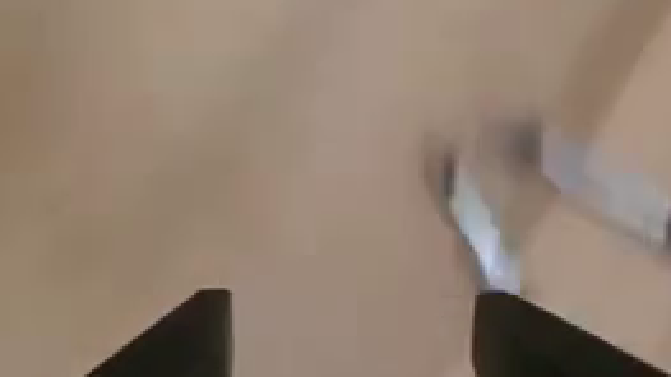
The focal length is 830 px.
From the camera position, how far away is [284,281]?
6.31 inches

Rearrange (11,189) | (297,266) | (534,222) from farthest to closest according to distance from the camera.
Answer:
(534,222) > (297,266) > (11,189)

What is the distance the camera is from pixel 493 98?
17.5 cm

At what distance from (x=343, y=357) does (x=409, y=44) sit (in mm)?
64

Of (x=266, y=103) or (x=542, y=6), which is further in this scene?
(x=542, y=6)

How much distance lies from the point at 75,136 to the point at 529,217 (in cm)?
9.8

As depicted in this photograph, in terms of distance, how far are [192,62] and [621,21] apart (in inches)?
3.86

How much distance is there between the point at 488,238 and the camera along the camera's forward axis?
0.179 m

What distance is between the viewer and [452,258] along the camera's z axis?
175 mm

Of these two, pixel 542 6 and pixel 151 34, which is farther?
pixel 542 6

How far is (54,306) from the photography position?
0.143 metres

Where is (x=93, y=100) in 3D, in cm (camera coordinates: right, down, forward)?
(-4.2, -1.5, 14.1)

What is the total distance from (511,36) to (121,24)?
0.081m

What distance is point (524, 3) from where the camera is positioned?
17.6 centimetres

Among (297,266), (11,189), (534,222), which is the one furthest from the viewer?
(534,222)

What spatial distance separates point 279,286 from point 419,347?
0.035 metres

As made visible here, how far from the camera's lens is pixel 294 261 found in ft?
0.527

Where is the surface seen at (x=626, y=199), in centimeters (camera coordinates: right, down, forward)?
(6.6, 0.3, 19.3)

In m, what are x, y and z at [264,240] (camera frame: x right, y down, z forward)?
(-0.014, 0.010, 0.157)

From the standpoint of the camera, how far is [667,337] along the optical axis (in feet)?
0.669

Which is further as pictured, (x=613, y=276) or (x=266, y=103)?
(x=613, y=276)

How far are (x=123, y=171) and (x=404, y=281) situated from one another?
0.062 meters

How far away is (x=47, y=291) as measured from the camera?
0.142 m
